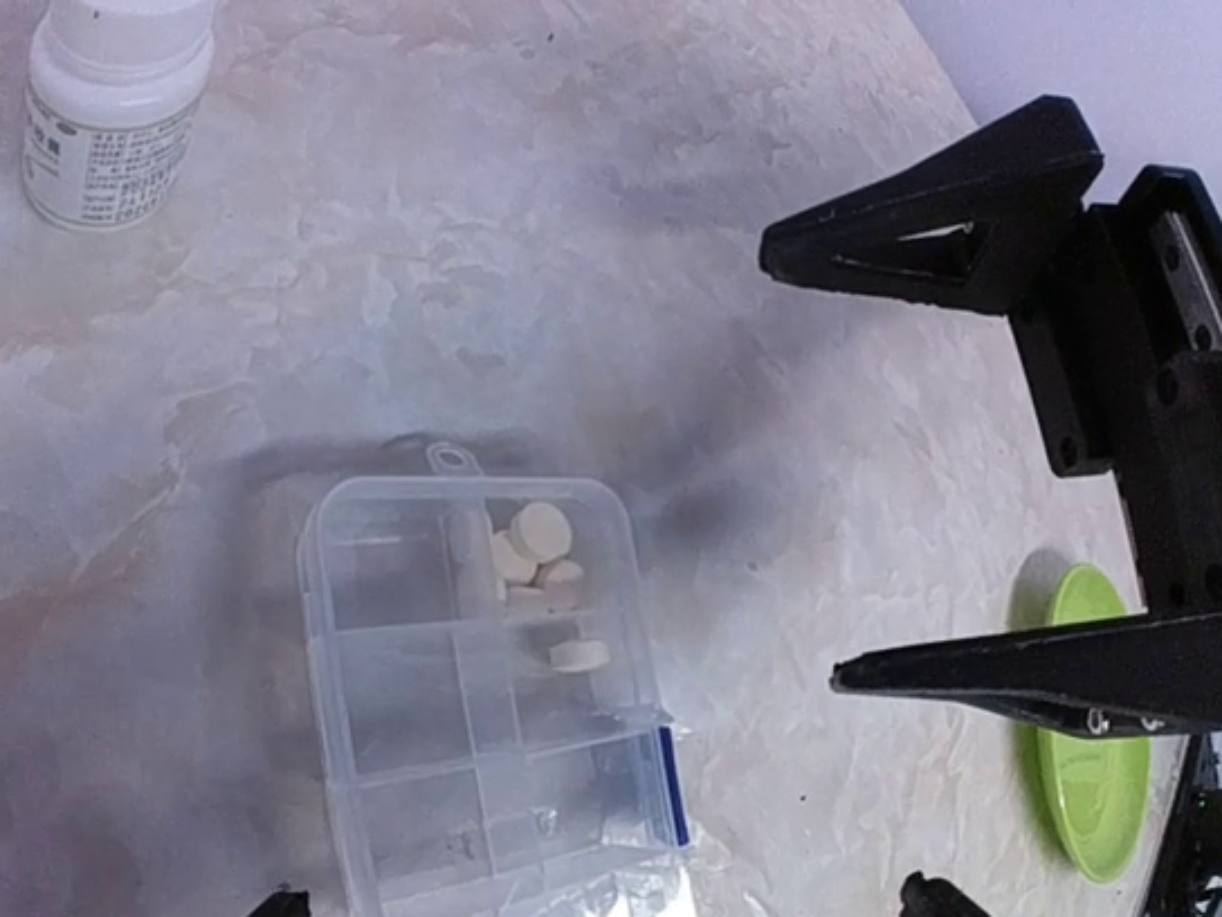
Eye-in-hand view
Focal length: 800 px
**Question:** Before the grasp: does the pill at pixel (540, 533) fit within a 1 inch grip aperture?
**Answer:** yep

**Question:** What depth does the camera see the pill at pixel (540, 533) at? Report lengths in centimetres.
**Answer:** 16.6 centimetres

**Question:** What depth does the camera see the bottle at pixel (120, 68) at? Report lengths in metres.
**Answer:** 0.092 metres

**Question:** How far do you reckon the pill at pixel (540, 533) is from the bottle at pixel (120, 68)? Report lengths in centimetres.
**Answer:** 12.0 centimetres

